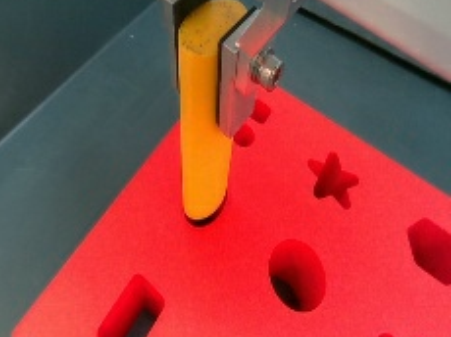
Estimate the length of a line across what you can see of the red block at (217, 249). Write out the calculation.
Physical span ≈ 24.8 cm
Edges: (77, 249), (444, 249)
Apparent span = 444 − 77 = 367 px
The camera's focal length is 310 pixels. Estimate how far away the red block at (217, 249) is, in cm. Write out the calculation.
Distance from the camera = focal length × physical span / apparent span = 310 × 24.8 / 367 = 20.9 cm
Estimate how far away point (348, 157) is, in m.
0.23
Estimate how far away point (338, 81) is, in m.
0.35
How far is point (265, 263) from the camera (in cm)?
19.1
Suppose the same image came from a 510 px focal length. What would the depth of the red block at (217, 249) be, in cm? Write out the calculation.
Distance from the camera = focal length × physical span / apparent span = 510 × 24.8 / 367 = 34.5 cm
